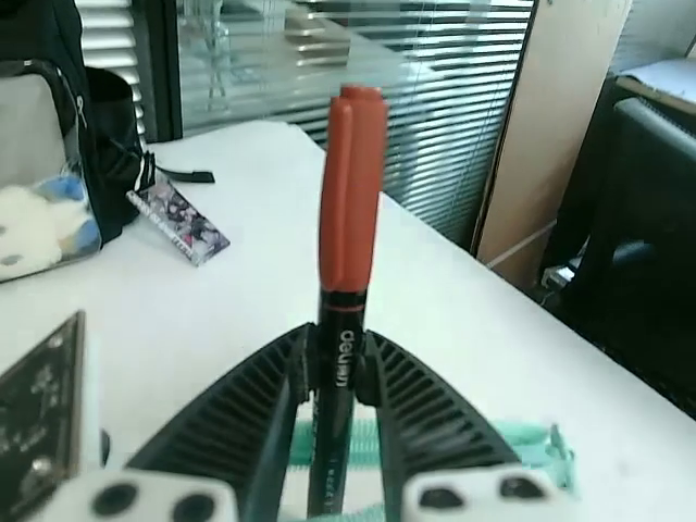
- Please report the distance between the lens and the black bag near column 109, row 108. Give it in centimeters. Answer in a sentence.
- Looking through the camera, the black bag near column 109, row 108 is about 41.8 centimeters away.
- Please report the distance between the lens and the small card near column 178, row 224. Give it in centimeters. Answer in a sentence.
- Looking through the camera, the small card near column 178, row 224 is about 47.2 centimeters away.
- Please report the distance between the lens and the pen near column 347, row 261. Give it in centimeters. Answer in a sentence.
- Looking through the camera, the pen near column 347, row 261 is about 12.1 centimeters away.
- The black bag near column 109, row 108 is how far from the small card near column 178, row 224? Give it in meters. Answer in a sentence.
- Taking depth into account, the small card near column 178, row 224 and the black bag near column 109, row 108 are 0.116 meters apart.
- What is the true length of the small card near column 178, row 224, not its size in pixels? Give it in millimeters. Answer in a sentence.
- The length of the small card near column 178, row 224 is about 90 millimeters.
